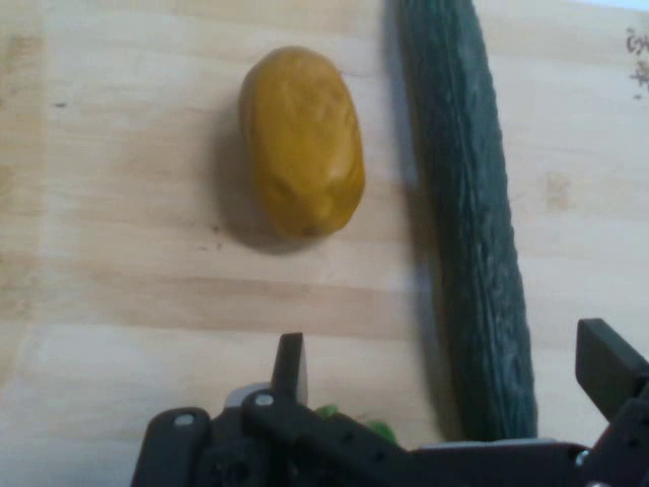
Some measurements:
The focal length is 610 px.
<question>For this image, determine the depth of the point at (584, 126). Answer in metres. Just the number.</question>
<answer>0.346</answer>
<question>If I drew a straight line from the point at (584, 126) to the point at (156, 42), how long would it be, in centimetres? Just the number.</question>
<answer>23.6</answer>
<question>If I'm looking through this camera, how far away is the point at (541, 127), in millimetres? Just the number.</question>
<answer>341</answer>
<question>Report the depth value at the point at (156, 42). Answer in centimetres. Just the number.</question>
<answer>31.6</answer>
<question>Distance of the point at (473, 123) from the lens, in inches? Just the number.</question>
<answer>11.3</answer>
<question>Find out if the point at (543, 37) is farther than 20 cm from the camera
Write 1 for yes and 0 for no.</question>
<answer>1</answer>
